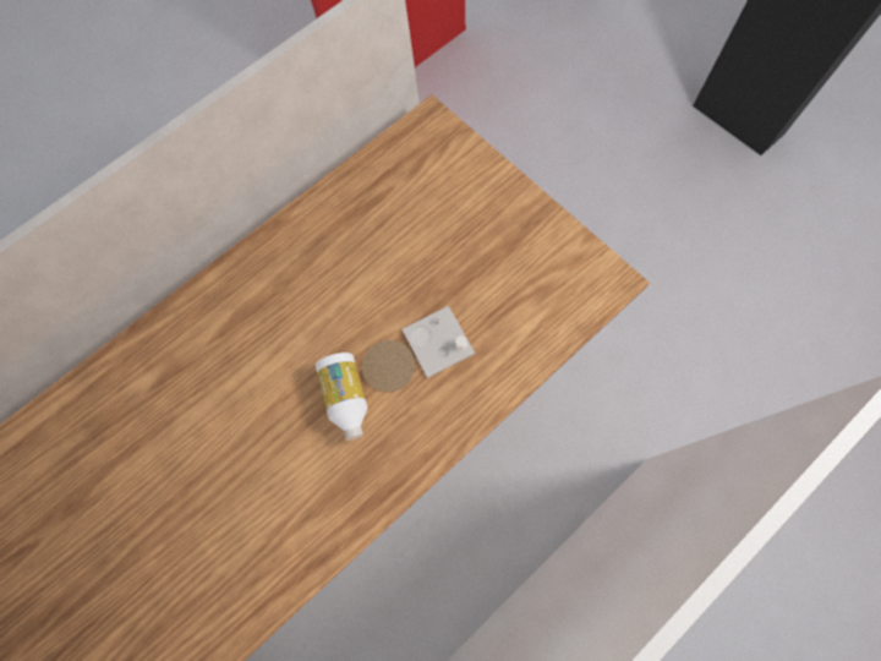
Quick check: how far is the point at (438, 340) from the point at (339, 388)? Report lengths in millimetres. 203
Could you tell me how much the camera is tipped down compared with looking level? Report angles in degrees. 71
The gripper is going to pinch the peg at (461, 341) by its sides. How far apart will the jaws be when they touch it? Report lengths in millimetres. 19
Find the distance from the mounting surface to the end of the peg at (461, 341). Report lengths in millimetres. 26
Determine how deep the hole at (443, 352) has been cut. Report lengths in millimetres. 6
